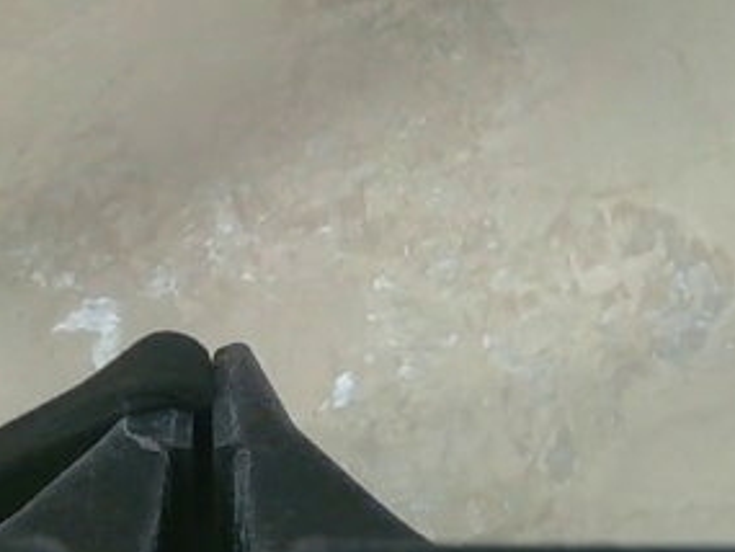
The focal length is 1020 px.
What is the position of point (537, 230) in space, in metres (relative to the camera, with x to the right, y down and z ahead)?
(0.076, -0.021, 0.479)

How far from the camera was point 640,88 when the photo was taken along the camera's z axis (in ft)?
1.614

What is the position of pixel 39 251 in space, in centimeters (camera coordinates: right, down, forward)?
(-16.3, -1.2, 48.8)

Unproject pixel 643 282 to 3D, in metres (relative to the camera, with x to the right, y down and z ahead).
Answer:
(0.120, 0.003, 0.471)

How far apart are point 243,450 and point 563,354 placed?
1.240ft

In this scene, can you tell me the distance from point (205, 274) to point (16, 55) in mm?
161

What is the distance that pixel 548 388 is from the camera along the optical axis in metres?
0.463

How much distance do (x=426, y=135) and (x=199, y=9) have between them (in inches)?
5.34

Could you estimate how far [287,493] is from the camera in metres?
0.090

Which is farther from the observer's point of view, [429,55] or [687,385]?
[429,55]

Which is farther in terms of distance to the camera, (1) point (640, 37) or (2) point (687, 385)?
(1) point (640, 37)

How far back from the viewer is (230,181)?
1.614ft

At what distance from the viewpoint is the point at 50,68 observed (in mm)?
511

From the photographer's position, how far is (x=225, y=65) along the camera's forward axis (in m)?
0.506

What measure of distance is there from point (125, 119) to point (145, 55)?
0.119 ft

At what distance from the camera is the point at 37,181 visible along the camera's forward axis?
49.7 centimetres

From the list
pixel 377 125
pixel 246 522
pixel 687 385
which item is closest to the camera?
pixel 246 522

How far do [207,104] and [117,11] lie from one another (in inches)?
2.94

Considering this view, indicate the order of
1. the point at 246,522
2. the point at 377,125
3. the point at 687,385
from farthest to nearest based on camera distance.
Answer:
the point at 377,125
the point at 687,385
the point at 246,522

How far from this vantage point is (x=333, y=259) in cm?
48.0

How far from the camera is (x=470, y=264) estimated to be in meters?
0.477

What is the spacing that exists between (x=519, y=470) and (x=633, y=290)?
9.5cm
